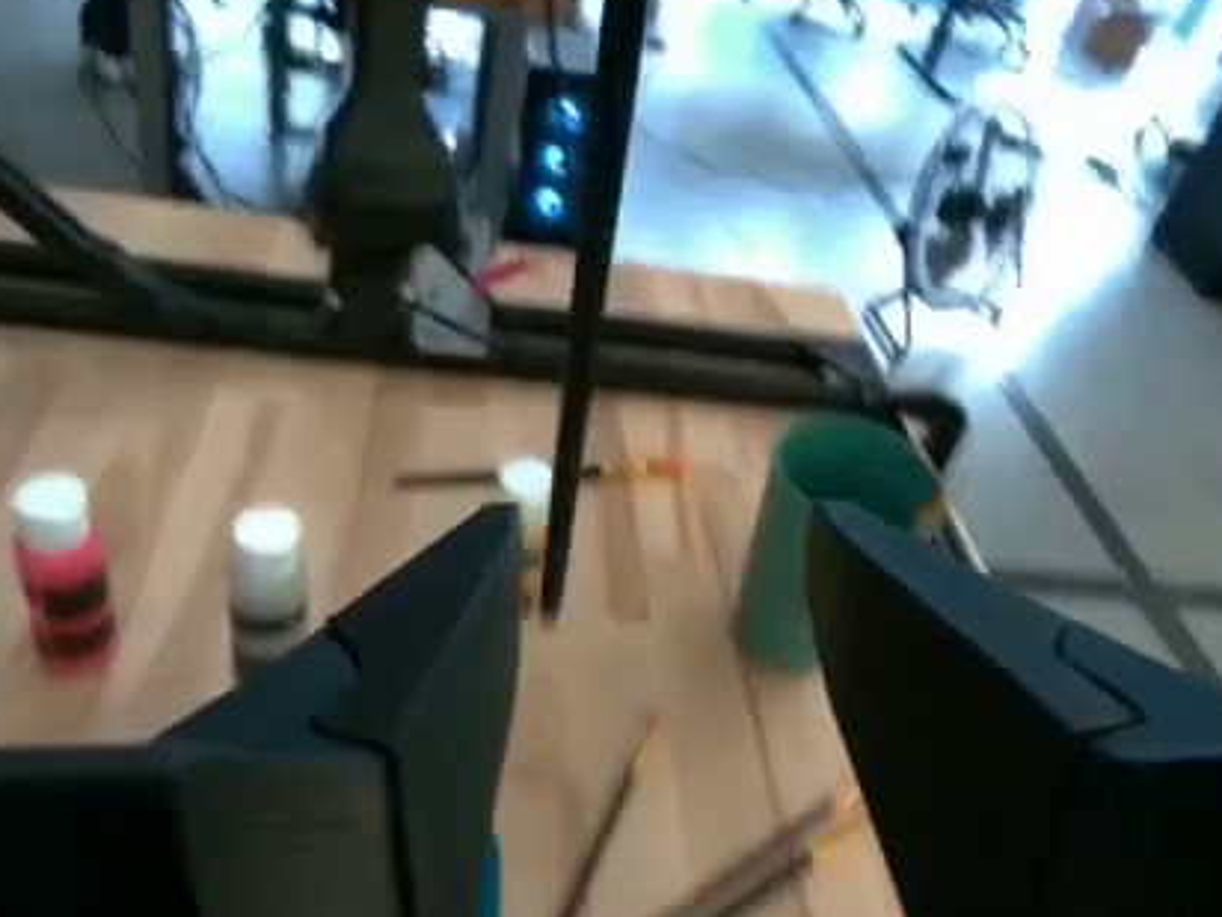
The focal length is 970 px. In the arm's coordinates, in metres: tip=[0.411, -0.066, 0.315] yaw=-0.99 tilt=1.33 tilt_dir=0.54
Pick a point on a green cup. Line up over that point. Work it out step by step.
Green cup: at (781, 571)
Where the gripper would land: below the picture
Gap right in the picture ≈ 0.120 m
Gap up in the picture ≈ 0.260 m
Picture right, in the arm's axes = (cos(yaw), sin(yaw)) = (cos(-0.99), sin(-0.99)) = (0.549, -0.836)
Picture up, in the arm's axes = (-sin(yaw), cos(yaw)) = (0.836, 0.549)
Move = gap right * picture right + gap up * picture up = 0.120 * (0.549, -0.836) + 0.260 * (0.836, 0.549) = (0.283, 0.042) m
Goal = tip + move = (0.411, -0.066) + (0.283, 0.042) = (0.694, -0.024) m
Distance to move = sqrt(0.283^2 + 0.042^2) = 0.286 m
Lined up to begin with (within 0.02 m)? 0.286 >= 0.02, so no
